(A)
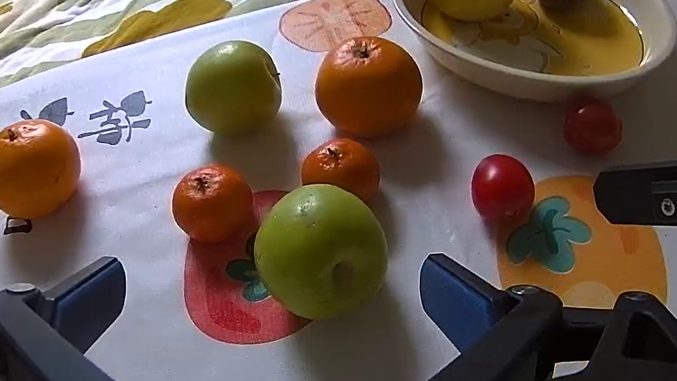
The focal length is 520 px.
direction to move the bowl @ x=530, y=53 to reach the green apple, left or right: left
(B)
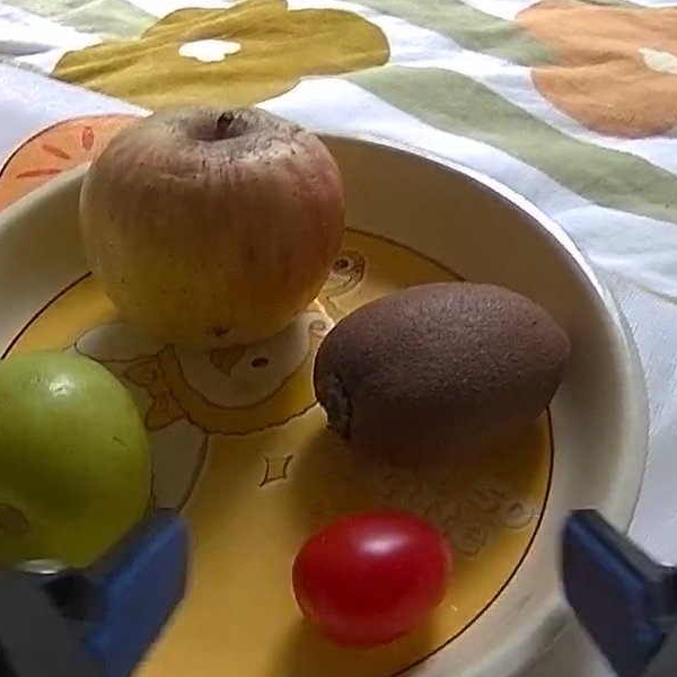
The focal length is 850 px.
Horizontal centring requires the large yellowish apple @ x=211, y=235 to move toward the right.
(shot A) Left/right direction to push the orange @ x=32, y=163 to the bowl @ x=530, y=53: right.
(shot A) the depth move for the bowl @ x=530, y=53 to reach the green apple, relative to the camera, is closer
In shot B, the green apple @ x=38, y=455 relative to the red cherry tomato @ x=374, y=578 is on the left.
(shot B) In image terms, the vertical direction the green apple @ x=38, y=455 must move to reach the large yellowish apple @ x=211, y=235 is up.
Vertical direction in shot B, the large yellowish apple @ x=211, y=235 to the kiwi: down.
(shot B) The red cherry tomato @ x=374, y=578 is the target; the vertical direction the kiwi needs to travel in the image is down.
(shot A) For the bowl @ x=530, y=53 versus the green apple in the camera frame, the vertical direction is up.
